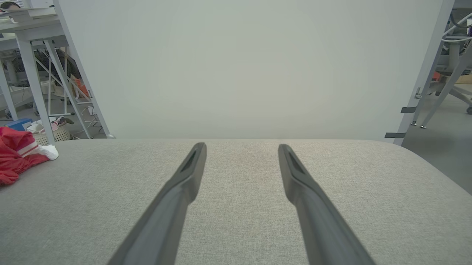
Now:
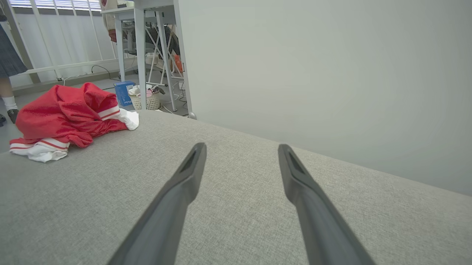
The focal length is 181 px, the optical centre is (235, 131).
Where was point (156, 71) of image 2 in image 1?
[56, 101]
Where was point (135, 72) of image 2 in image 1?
[27, 106]
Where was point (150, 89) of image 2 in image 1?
[55, 122]
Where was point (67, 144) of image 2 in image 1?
out of view
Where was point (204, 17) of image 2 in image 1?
[101, 48]
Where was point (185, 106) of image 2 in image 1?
[102, 131]
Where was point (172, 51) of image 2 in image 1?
[71, 75]
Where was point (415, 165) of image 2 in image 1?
[277, 130]
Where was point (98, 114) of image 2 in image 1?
[17, 152]
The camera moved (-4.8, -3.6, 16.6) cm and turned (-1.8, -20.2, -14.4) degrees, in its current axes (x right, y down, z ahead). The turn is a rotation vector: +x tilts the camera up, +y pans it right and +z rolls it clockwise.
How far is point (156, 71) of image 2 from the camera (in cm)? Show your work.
Match in image 1: (56, 101)
Lens distortion: too large to triangulate
Depth by eye ≈ 267.1 cm
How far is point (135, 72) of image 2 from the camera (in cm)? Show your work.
Match in image 1: (27, 106)
Lens distortion: too large to triangulate
Depth by eye ≈ 268.1 cm
